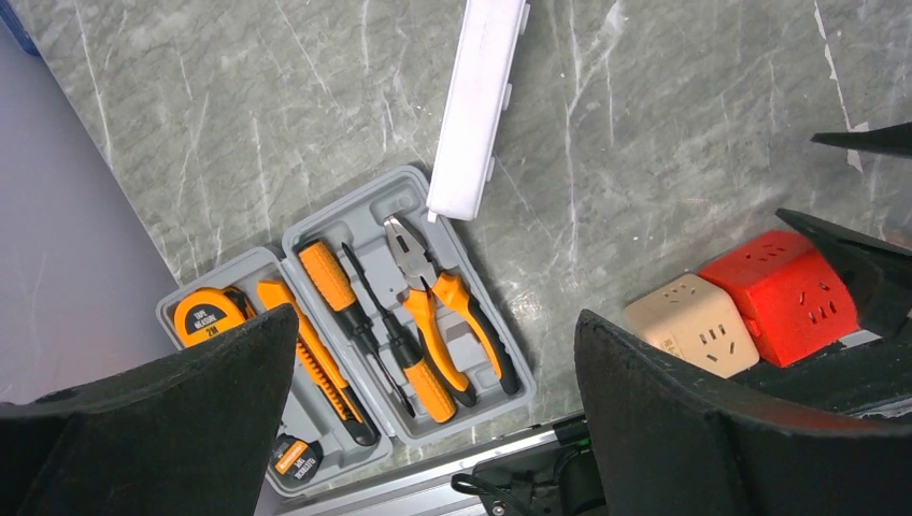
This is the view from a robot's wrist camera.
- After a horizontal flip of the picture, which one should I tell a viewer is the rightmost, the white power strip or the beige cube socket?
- The white power strip
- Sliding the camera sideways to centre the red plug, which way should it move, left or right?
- Right
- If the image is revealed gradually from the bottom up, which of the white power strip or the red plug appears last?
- The white power strip
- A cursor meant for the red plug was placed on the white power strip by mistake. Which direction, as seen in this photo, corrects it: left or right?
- Right
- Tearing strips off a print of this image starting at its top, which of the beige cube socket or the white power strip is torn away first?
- The white power strip
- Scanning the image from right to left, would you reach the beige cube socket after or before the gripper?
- Before
